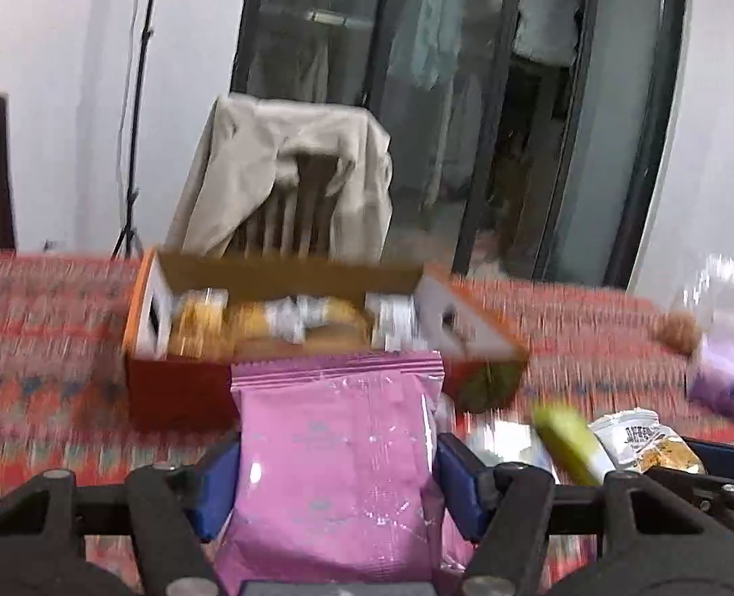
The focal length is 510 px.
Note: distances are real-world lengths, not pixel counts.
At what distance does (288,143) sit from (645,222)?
2277 millimetres

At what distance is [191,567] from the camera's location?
2.45 inches

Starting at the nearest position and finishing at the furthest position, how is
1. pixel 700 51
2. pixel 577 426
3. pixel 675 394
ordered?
pixel 577 426 → pixel 675 394 → pixel 700 51

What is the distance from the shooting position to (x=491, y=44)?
85.74 inches

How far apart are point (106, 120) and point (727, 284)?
1.946 m

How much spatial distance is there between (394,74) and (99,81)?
140.9 cm

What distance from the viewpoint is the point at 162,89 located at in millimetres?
1638

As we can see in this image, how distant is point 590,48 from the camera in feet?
7.112

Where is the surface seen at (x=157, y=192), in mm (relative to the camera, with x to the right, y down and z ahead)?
(-776, -402, 1749)

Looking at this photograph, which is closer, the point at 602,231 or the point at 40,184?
the point at 40,184

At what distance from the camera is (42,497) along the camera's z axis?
0.250 feet

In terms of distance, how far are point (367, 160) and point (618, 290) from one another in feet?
6.841

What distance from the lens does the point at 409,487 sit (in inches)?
4.90

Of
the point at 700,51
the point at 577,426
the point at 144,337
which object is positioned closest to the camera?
the point at 144,337

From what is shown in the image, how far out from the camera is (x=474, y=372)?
1.329 ft

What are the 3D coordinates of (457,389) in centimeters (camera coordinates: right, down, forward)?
(7.5, 7.5, 40.8)

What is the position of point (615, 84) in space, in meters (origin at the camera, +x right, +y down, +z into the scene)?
(1.323, -1.138, 2.281)

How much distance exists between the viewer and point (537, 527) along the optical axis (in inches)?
2.98

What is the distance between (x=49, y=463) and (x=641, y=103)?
9.751ft

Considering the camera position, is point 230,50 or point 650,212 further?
point 650,212

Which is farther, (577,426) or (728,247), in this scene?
(728,247)

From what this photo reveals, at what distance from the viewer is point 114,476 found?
284 mm

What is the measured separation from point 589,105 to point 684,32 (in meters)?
0.899
